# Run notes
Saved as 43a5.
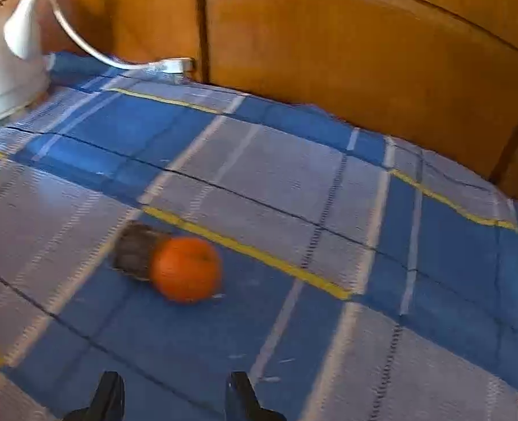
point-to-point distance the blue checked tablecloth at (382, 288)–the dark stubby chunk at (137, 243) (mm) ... 168
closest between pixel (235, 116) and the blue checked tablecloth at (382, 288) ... blue checked tablecloth at (382, 288)
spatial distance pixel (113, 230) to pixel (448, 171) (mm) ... 343
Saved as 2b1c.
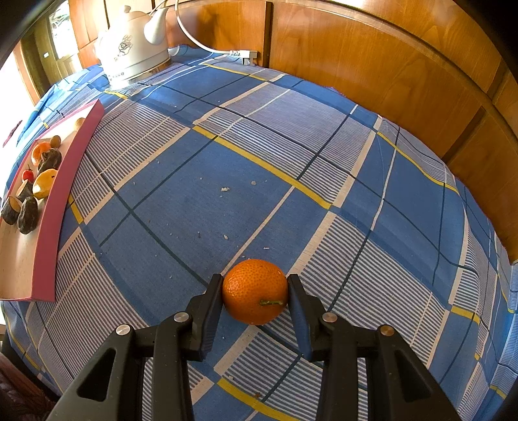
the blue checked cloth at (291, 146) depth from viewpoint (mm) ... 184
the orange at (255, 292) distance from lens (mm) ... 97
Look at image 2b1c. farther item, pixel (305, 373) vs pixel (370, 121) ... pixel (370, 121)
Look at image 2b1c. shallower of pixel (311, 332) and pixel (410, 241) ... pixel (311, 332)
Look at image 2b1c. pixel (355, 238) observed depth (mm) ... 147
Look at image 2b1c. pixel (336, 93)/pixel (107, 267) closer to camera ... pixel (107, 267)
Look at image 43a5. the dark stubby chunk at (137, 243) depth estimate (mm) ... 199
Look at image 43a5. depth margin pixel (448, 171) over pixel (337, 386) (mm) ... 170
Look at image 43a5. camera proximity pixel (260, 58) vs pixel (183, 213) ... pixel (183, 213)
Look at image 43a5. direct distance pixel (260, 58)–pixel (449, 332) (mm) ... 345
